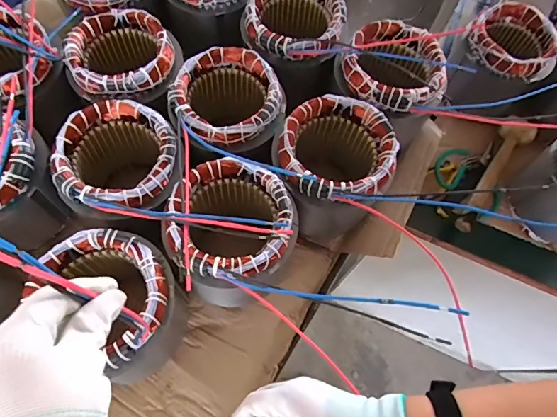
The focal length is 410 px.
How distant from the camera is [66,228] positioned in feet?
1.885

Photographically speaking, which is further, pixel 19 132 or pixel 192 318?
pixel 192 318

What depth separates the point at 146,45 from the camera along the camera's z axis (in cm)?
58.6

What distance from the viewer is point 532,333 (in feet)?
2.953

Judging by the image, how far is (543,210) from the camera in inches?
26.06

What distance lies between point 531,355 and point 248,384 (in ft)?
2.772

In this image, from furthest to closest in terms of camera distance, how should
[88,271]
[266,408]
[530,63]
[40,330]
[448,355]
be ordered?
1. [448,355]
2. [530,63]
3. [88,271]
4. [266,408]
5. [40,330]

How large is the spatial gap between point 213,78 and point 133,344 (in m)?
0.365

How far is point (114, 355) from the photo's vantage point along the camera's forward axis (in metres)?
0.379

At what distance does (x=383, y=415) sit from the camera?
0.366 metres

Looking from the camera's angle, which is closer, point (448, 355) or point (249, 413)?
point (249, 413)

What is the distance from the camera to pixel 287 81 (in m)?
0.593

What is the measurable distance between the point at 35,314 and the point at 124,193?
23.9 cm

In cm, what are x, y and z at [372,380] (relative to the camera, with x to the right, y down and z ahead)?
(30.7, 56.3, 136.6)

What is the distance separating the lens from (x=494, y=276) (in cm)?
72.8

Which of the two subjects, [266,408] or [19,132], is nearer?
[266,408]

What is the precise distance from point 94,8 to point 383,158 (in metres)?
0.462

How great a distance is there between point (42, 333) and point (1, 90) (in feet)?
1.355

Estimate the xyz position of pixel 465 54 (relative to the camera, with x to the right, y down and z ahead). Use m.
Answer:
(0.322, -0.267, 0.703)

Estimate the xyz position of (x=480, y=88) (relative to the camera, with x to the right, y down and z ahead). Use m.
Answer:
(0.369, -0.221, 0.747)

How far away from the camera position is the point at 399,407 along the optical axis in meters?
0.371

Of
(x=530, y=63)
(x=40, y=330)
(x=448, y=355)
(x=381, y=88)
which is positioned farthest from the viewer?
(x=448, y=355)

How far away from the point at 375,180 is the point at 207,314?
28.5 centimetres
